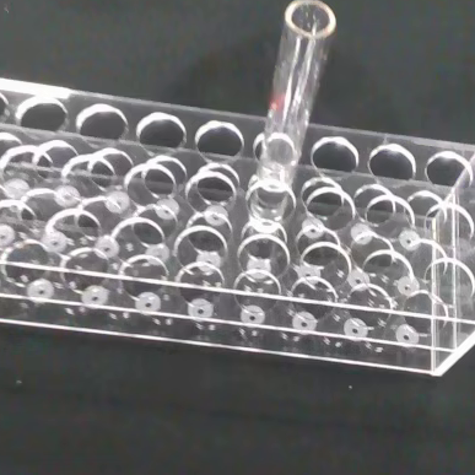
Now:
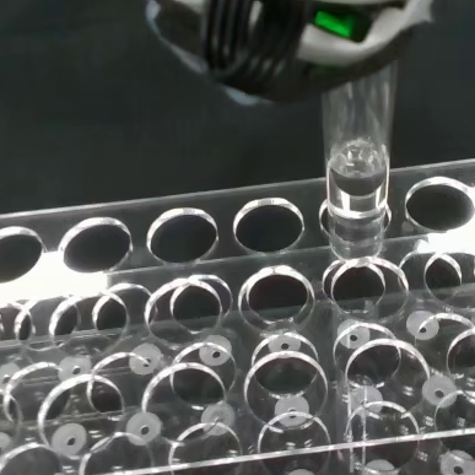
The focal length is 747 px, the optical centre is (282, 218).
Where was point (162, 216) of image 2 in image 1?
[150, 116]
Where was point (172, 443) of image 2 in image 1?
[123, 262]
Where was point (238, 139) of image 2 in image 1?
[224, 52]
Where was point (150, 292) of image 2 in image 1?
[131, 163]
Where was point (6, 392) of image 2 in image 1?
[21, 201]
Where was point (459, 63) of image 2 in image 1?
[412, 33]
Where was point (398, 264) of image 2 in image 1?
[299, 188]
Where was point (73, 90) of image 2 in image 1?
out of view
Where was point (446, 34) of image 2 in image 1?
[410, 5]
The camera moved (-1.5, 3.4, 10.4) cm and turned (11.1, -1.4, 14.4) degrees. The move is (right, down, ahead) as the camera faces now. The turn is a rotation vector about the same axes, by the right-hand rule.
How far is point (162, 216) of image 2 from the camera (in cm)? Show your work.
Match in image 1: (150, 116)
Lens distortion: small
Without the rotation = (150, 116) rotated by (-11.1, 1.4, -14.4) degrees = (166, 293)
Parallax in y = 293 - 216 = 77 px
Pixels from centre = 293 - 218 = 75 px
Depth = (focal length · move down - pixels from centre · move ahead) / parallax = (747 · 3.4 - 75 · 10.4) / 77 = (2539.8 - 780) / 77 = 1759.8 / 77 = 22.9 cm
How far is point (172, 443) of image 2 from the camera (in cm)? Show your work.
Match in image 1: (123, 262)
Lens distortion: small
Without the rotation = (123, 262) rotated by (-11.1, 1.4, -14.4) degrees = (171, 446)
Parallax in y = 446 - 443 = 3 px, too small to triangulate
Depth by eye ≈ 23.2 cm
